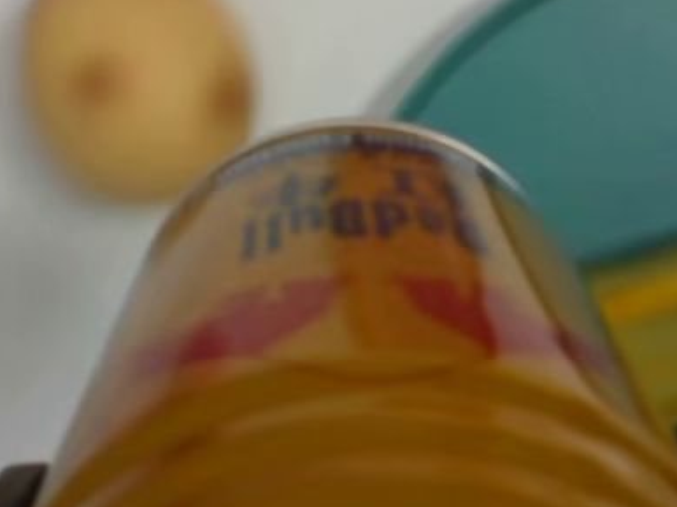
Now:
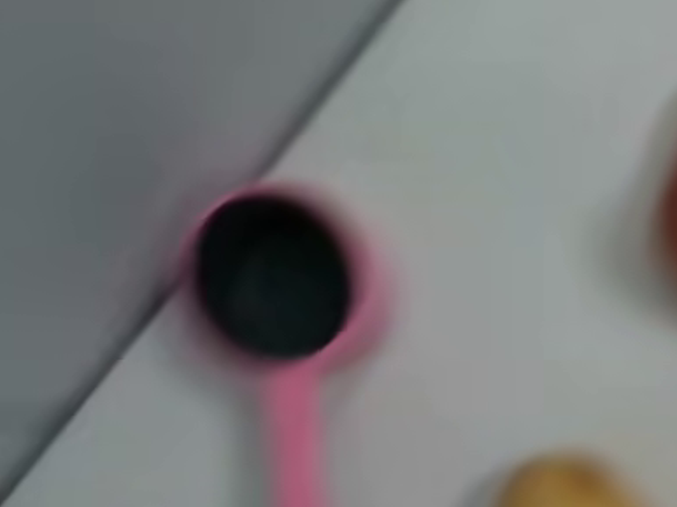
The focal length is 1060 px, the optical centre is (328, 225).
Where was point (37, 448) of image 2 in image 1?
out of view
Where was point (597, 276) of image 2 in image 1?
out of view
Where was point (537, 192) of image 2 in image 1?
out of view
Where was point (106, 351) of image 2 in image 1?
out of view
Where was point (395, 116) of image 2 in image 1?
out of view
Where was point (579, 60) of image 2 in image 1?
out of view
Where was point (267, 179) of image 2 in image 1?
out of view
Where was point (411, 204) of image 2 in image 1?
out of view
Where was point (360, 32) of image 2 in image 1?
out of view
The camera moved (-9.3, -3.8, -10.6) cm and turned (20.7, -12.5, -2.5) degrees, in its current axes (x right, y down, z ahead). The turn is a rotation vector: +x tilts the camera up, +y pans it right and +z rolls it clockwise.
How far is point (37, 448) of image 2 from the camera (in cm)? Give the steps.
Match in image 1: out of view, so can't triangulate
Depth ≈ 54.2 cm
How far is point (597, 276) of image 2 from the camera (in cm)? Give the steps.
Match in image 1: out of view, so can't triangulate
Depth ≈ 47.5 cm
